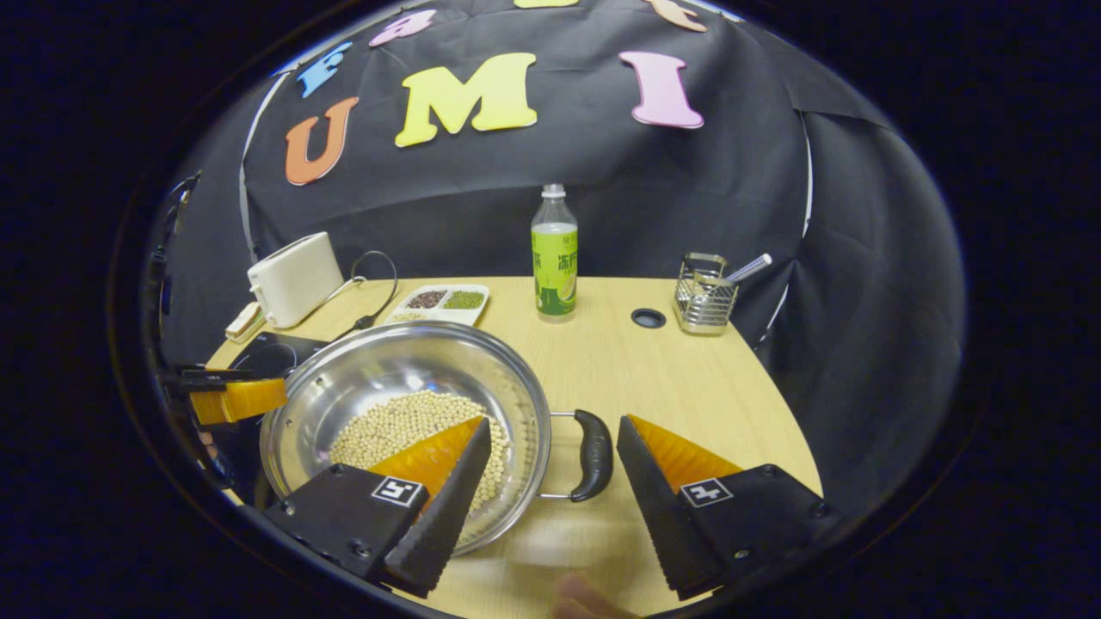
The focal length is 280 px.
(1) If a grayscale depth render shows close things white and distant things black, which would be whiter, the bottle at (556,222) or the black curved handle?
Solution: the black curved handle
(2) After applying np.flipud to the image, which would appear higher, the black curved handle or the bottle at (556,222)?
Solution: the black curved handle
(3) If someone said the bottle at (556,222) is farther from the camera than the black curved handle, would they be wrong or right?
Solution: right
